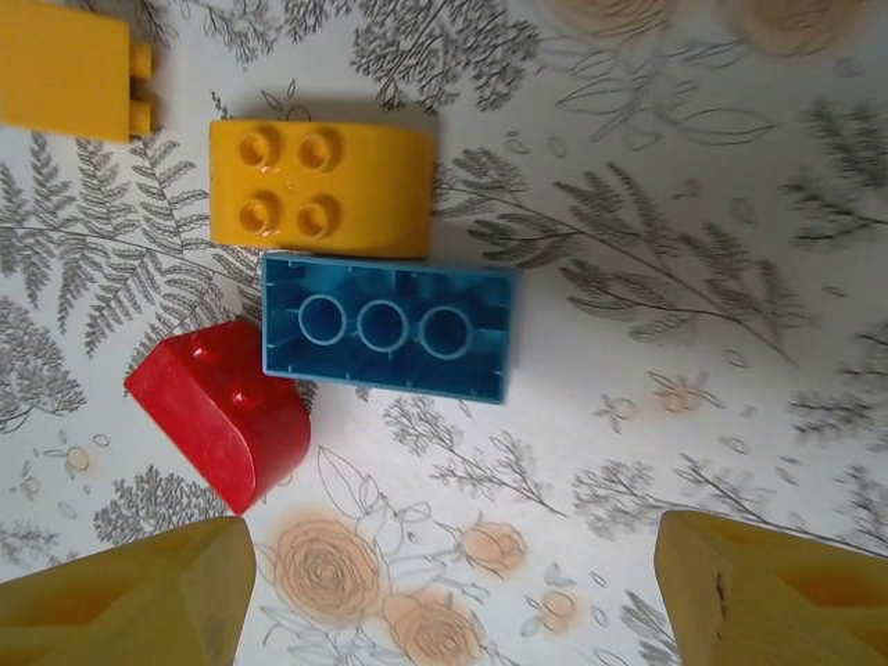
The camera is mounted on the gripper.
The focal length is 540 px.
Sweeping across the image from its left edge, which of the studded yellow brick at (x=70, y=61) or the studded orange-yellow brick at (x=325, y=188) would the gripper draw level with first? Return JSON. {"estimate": "the studded yellow brick"}
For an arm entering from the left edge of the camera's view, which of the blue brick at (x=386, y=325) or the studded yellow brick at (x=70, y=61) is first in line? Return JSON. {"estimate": "the studded yellow brick"}
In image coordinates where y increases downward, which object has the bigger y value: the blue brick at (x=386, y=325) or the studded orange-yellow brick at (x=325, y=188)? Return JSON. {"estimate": "the blue brick"}
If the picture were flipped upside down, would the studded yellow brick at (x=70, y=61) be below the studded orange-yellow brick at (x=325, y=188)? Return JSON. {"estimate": "yes"}
